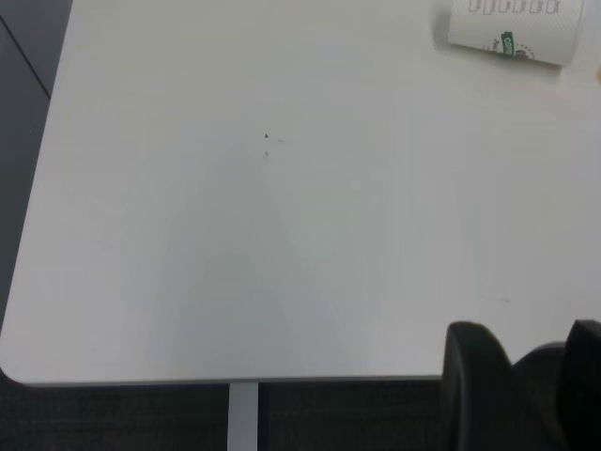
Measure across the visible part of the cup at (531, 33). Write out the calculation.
Real span: about 12.3 cm
Opposite edges: (448, 33), (577, 33)
Span in the image = 577 - 448 = 129 px
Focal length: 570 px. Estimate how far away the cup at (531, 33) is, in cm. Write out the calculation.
Depth = focal length * real span / span in the image = 570 * 12.3 / 129 = 54.3 cm
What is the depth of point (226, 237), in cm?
51.4
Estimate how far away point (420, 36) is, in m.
0.619
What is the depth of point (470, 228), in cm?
51.5
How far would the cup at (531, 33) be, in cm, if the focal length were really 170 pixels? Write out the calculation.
Depth = focal length * real span / span in the image = 170 * 12.3 / 129 = 16.2 cm
